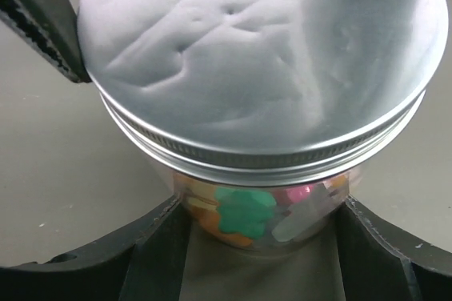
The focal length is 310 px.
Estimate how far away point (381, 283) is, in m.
0.085
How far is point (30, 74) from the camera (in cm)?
18.7
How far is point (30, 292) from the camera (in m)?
0.048
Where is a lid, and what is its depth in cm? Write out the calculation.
Pixel: (248, 76)
Edge pixels: (91, 76), (430, 76)
Span in pixels = 430 − 91 = 339 px
True span ≈ 6.7 cm
Depth = focal length × true span ÷ span in pixels = 310 × 6.7 ÷ 339 = 6.1 cm
